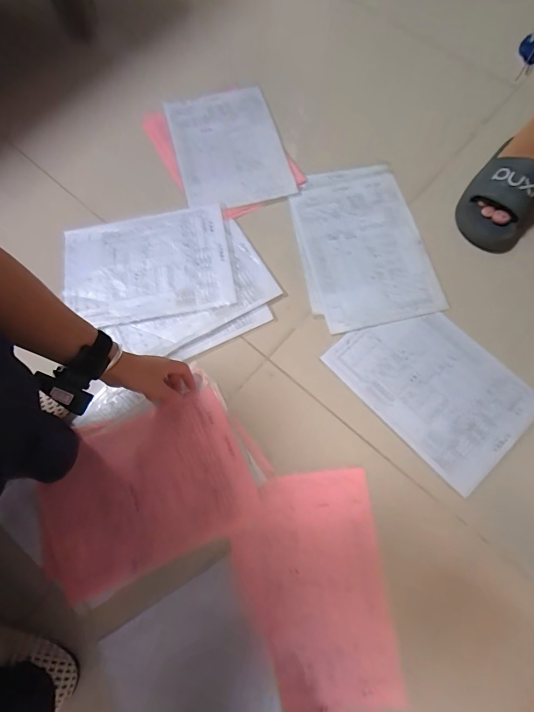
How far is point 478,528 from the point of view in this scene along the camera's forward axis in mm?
519

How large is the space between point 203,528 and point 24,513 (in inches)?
10.25

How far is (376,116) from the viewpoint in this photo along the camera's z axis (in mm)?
1380

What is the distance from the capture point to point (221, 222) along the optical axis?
678mm

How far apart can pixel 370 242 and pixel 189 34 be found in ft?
3.530

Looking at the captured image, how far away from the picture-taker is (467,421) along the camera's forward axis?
567 mm

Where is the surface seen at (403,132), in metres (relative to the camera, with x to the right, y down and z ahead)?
(0.494, -0.808, 1.347)

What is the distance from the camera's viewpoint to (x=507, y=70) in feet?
2.527

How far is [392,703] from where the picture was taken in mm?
452

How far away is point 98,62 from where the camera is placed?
2.648ft

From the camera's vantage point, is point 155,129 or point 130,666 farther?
point 155,129

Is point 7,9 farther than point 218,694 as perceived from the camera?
Yes

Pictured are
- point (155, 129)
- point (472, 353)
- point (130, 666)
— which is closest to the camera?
point (130, 666)

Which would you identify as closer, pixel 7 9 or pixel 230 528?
pixel 230 528

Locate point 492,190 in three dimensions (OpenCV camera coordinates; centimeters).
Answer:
(38.5, -28.2, 63.6)

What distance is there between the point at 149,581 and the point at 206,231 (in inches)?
22.34

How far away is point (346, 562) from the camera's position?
0.508m

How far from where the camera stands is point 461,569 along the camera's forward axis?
1.632ft

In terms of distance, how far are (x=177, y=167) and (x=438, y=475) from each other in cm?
71.4

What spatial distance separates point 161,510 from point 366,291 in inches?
18.99

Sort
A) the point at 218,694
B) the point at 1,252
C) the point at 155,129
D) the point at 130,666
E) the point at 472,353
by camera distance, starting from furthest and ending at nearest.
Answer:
the point at 155,129
the point at 472,353
the point at 130,666
the point at 218,694
the point at 1,252

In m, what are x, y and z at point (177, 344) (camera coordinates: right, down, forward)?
(-0.149, -0.020, 0.606)

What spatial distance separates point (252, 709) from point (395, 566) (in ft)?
0.803
